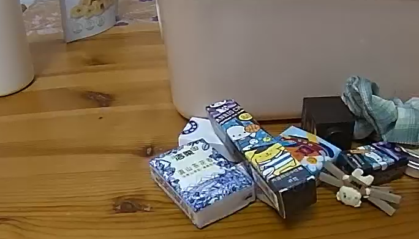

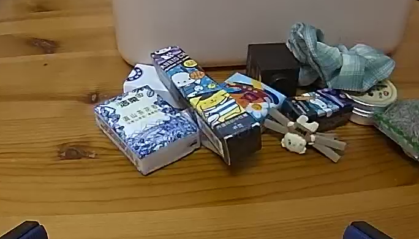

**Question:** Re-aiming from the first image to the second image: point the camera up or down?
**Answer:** Down

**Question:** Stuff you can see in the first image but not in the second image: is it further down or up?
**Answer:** Up

